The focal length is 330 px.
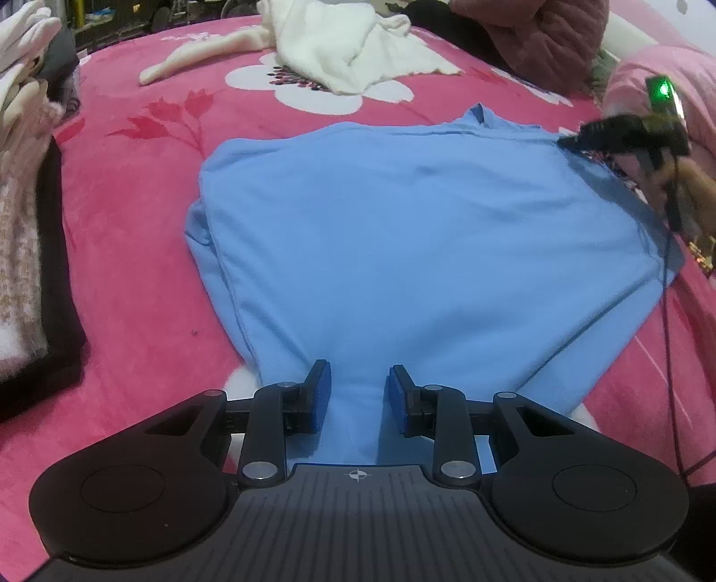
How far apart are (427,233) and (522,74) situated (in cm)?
77.7

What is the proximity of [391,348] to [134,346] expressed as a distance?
0.128 metres

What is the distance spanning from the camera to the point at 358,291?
169 millimetres

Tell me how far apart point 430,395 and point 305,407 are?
0.039m

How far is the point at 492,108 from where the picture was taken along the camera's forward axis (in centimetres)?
41.1

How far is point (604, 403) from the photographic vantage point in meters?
0.166

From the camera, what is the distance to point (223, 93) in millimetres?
294

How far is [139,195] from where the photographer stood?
0.628 feet

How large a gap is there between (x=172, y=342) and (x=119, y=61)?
0.572 m

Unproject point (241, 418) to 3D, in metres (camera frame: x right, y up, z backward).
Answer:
(-0.035, -0.036, -0.088)

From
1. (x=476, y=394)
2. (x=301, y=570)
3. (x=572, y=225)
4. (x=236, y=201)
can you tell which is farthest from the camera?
(x=572, y=225)

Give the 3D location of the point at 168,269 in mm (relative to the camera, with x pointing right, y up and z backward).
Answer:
(-107, 13, -164)

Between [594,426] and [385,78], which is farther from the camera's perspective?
[385,78]

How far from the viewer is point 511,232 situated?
222 mm

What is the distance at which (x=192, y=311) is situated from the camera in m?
0.153

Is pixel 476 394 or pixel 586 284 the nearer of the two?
pixel 476 394

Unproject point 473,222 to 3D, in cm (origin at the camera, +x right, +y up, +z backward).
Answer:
(7.7, 4.9, -21.7)

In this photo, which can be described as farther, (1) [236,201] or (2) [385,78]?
(2) [385,78]

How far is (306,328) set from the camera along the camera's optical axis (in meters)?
0.153

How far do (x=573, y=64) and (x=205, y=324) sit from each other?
37.68 inches

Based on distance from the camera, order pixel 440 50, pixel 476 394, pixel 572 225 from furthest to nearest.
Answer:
1. pixel 440 50
2. pixel 572 225
3. pixel 476 394

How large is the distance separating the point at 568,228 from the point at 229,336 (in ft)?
0.896

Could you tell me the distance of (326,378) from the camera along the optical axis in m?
0.127
